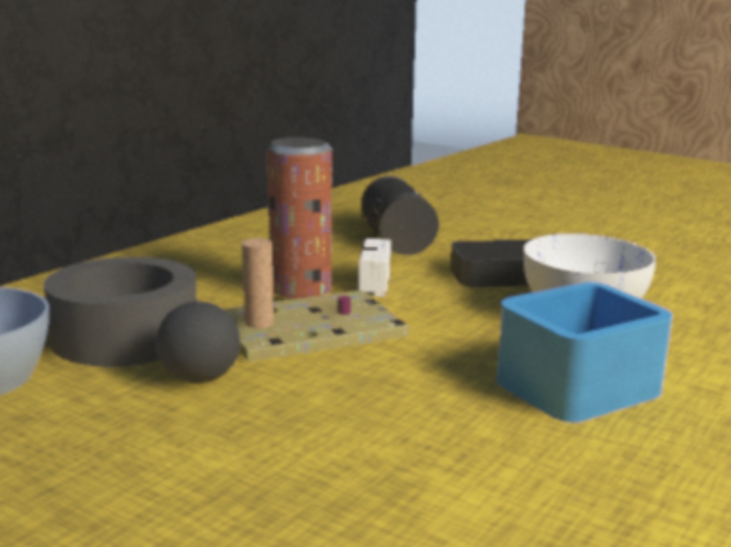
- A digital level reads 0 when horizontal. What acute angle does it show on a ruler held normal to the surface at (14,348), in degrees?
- about 12°
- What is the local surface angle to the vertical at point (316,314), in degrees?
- about 90°
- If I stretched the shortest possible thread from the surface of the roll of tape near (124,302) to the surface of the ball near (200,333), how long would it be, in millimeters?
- about 18 millimetres
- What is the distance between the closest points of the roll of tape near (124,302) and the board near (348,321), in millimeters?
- about 18 millimetres
